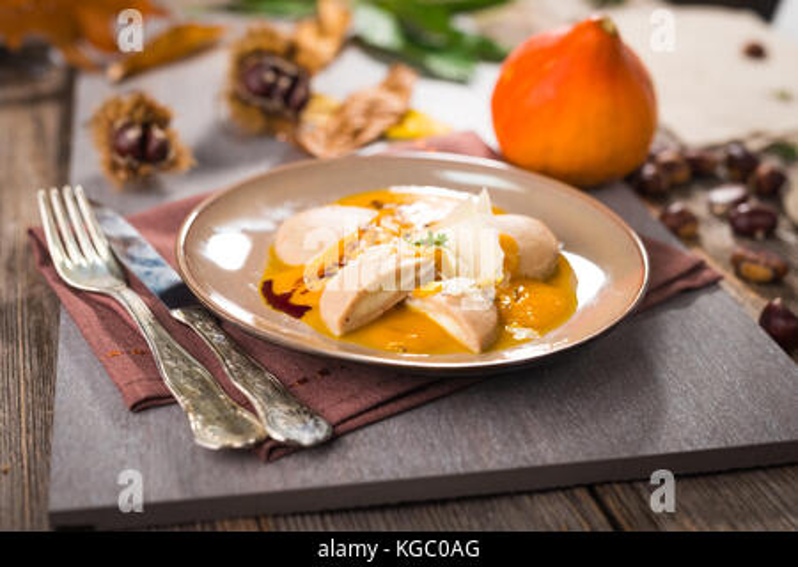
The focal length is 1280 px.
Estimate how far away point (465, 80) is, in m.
1.11
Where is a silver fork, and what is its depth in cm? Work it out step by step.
Pixel: (167, 353)
Edge pixels: (39, 190), (240, 447)
Apparent size = sqrt((240 - 39)**2 + (447 - 190)**2) = 326 px
Physical size ~ 18.2 cm
Depth = focal length * physical size / apparent size = 1280 * 18.2 / 326 = 71.5 cm
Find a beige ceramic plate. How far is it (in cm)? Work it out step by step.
Pixel: (316, 183)
Edge pixels: (178, 240), (646, 257)
Apparent size = sqrt((646 - 178)**2 + (257 - 240)**2) = 468 px
Physical size ~ 28.1 cm
Depth = focal length * physical size / apparent size = 1280 * 28.1 / 468 = 76.9 cm
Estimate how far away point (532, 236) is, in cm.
73.5
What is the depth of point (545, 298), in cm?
71.5
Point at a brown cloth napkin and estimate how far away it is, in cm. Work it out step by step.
Pixel: (291, 367)
Edge pixels: (89, 341), (717, 277)
Apparent size = sqrt((717 - 89)**2 + (341 - 277)**2) = 631 px
Physical size ~ 34.0 cm
Depth = focal length * physical size / apparent size = 1280 * 34.0 / 631 = 69.0 cm
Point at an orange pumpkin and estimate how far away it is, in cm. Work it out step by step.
Pixel: (575, 105)
Edge pixels: (497, 82), (655, 128)
Apparent size = sqrt((655 - 497)**2 + (128 - 82)**2) = 165 px
Physical size ~ 11.2 cm
Depth = focal length * physical size / apparent size = 1280 * 11.2 / 165 = 86.9 cm
